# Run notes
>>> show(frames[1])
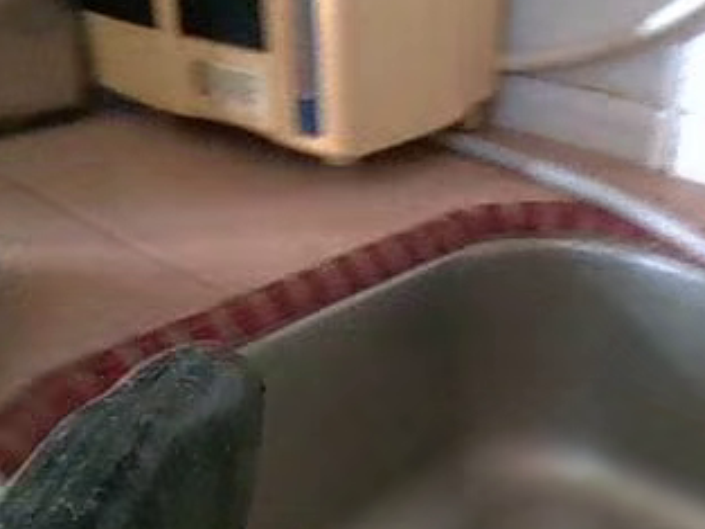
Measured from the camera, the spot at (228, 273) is 397 millimetres away.
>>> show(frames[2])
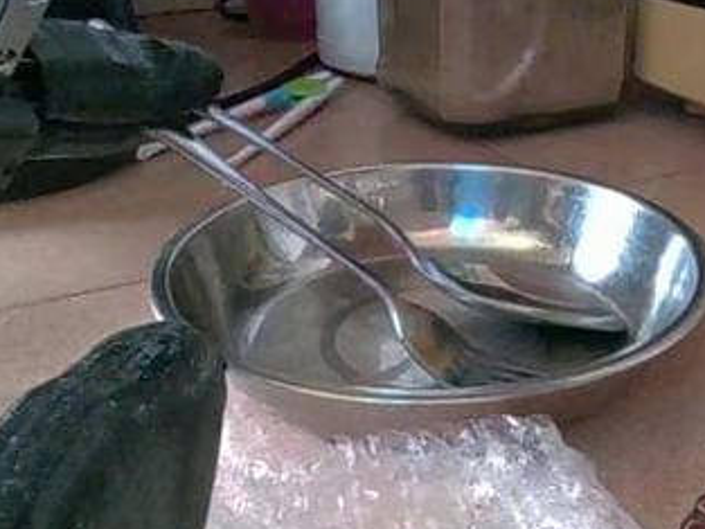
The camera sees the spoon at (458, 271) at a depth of 300 millimetres.
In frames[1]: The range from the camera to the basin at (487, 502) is 467 millimetres.
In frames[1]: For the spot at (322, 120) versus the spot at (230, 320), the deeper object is the spot at (322, 120).
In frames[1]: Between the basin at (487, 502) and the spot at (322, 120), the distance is 218 millimetres.
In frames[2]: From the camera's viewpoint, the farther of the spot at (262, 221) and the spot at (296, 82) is the spot at (296, 82).
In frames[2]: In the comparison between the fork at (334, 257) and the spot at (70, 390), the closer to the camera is the spot at (70, 390).
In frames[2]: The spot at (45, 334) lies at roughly 302 millimetres from the camera.
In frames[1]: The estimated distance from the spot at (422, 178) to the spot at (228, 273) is 140 millimetres.
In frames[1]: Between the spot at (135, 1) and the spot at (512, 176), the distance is 230 millimetres.
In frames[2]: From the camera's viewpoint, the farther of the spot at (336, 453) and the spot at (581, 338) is the spot at (581, 338).
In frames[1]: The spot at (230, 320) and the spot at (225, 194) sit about 122 millimetres from each other.
